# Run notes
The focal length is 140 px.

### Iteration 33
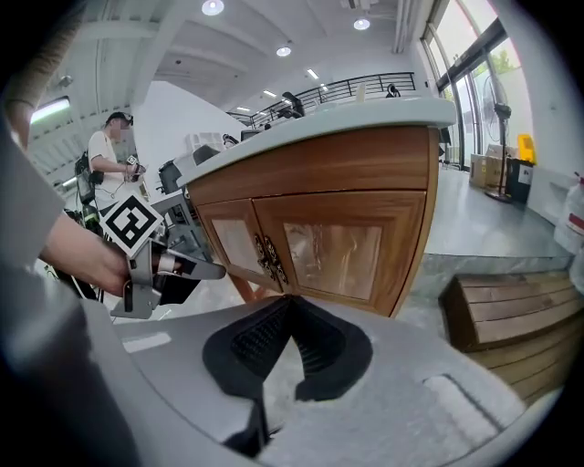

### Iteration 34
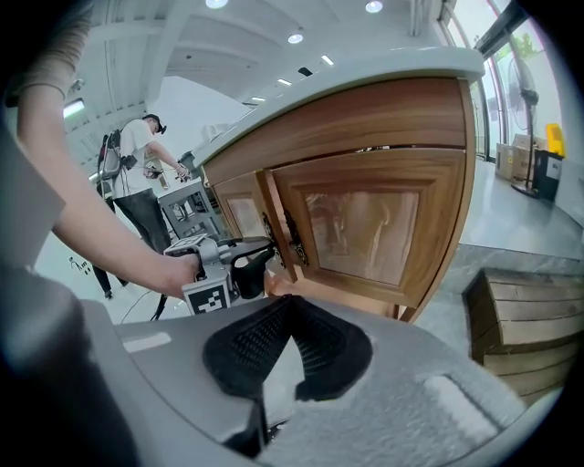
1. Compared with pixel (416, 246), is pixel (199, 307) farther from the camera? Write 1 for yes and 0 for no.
0
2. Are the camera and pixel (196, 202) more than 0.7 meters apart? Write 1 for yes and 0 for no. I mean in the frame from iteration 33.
0
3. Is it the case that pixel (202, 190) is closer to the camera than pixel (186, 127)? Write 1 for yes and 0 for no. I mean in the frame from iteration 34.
1
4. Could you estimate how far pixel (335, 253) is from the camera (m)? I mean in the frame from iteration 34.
approximately 0.260 meters
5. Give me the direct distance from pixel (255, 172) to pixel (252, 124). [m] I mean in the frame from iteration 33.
approximately 7.430 meters
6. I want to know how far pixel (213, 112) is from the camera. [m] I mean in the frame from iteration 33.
approximately 2.933 meters
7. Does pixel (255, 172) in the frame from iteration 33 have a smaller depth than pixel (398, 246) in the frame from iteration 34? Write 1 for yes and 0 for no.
0
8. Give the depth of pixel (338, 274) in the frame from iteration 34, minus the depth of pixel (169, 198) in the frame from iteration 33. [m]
-0.593 meters
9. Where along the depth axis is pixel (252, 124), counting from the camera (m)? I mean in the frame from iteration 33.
approximately 5.485 meters
